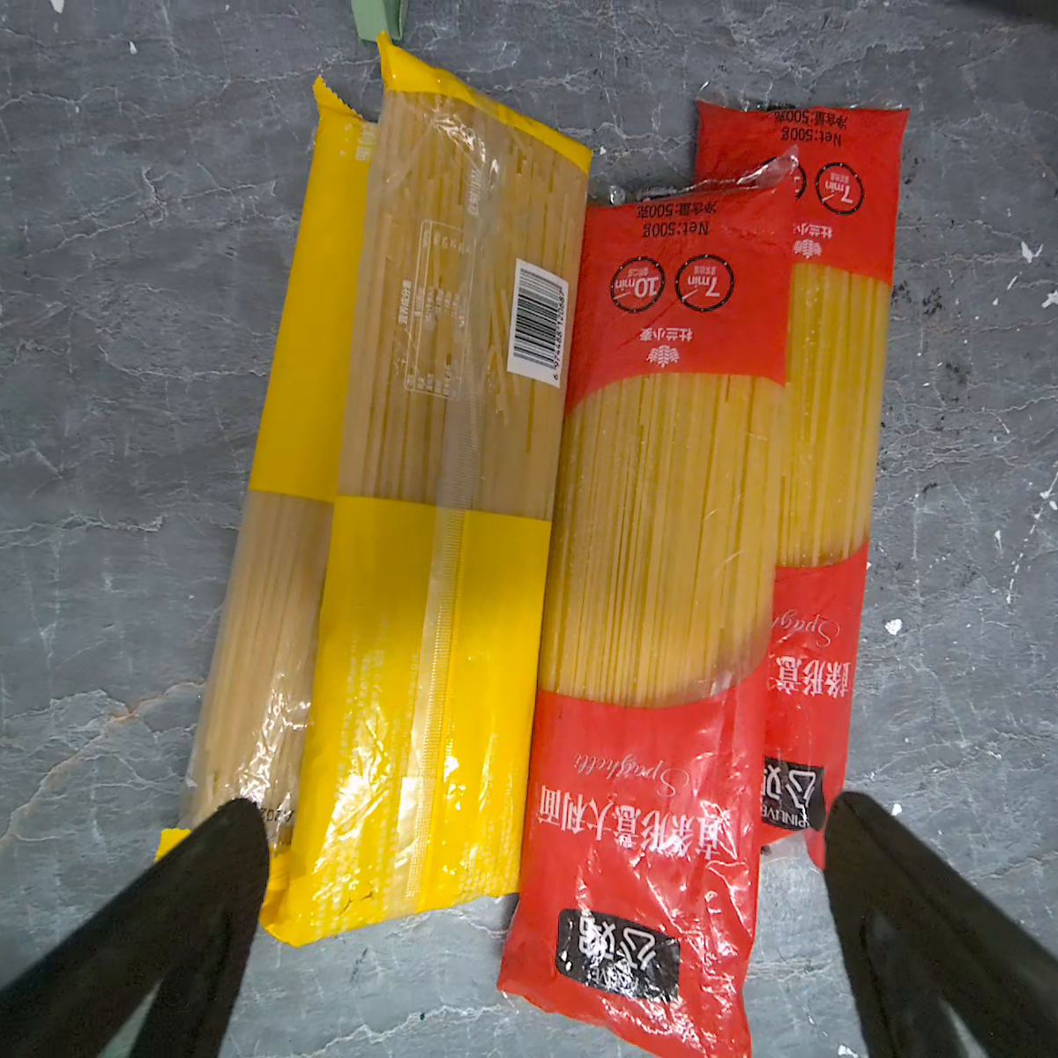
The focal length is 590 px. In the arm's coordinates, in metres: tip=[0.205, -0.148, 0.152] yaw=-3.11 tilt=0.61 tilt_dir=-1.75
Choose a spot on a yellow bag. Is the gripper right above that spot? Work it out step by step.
Yellow bag: pixel (405, 839)
Spot straight below the gripper: (504, 708)
Error right in the picture ≈ -0.032 m
Error up in the picture ≈ -0.035 m
Picture right, in the arm's axes = (cos(yaw), sin(yaw)) = (cos(-3.11), sin(-3.11)) = (-1.000, -0.032)
Picture up, in the arm's axes = (-sin(yaw), cos(yaw)) = (0.032, -1.000)
Move = error right × picture right + error up × picture up = -0.032 × (-1.000, -0.032) + (-0.035) × (0.032, -1.000) = (0.031, 0.036) m
Goal = tip + move = (0.205, -0.148) + (0.031, 0.036) = (0.236, -0.112) m
Distance to move = √(0.031² + 0.036²) = 0.048 m
Lined up (within 0.02 m)? 0.048 ≥ 0.02, so no
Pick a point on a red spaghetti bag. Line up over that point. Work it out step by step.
Red spaghetti bag: pixel (845, 182)
Spot straight below the gripper: (504, 708)
Error right in the picture ≈ 0.137 m
Error up in the picture ≈ 0.189 m
Picture right, in the arm's axes = (cos(yaw), sin(yaw)) = (cos(-3.11), sin(-3.11)) = (-1.000, -0.032)
Picture up, in the arm's axes = (-sin(yaw), cos(yaw)) = (0.032, -1.000)
Move = error right × picture right + error up × picture up = 0.137 × (-1.000, -0.032) + 0.189 × (0.032, -1.000) = (-0.131, -0.193) m
Goal = tip + move = (0.205, -0.148) + (-0.131, -0.193) = (0.074, -0.341) m
Distance to move = √((-0.131)² + (-0.193)²) = 0.233 m
Lined up before the move (within 0.02 m)? 0.233 ≥ 0.02, so no
